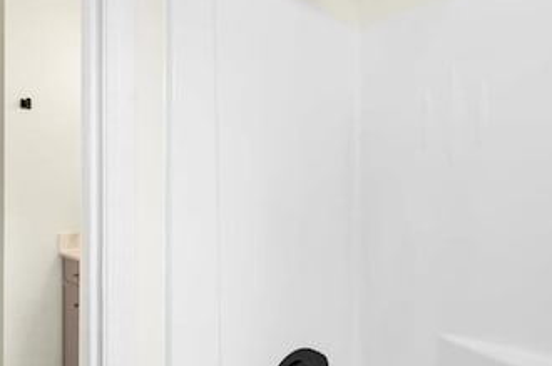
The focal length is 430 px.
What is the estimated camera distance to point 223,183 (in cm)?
107

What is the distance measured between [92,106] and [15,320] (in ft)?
6.51

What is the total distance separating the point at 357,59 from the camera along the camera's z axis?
1.50 meters

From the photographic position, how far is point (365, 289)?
1.48m

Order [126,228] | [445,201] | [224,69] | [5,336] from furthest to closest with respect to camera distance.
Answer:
[5,336] > [445,201] > [224,69] > [126,228]

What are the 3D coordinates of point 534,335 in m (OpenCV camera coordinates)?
(0.67, 0.40, 1.14)

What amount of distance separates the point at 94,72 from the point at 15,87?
1760 mm

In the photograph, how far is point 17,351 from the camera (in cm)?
228

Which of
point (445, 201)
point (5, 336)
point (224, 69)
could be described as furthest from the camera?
point (5, 336)

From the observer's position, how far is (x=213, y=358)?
1.03m

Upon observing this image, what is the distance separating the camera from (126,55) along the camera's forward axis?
0.88 metres

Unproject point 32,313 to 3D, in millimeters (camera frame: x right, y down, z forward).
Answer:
(-1396, 746, 2347)

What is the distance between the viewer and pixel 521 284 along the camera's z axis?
3.80ft

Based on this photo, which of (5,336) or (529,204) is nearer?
(529,204)

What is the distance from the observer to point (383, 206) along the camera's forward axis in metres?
1.43

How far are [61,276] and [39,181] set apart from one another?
0.59 metres

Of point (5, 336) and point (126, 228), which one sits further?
point (5, 336)

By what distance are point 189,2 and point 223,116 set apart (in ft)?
0.90

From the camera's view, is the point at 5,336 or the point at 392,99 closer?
the point at 392,99

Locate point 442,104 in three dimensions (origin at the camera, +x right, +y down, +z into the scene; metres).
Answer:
(0.49, -0.24, 1.31)

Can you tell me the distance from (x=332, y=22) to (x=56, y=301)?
2.20 m

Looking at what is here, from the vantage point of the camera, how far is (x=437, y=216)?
1313 millimetres

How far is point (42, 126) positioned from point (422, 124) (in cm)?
208
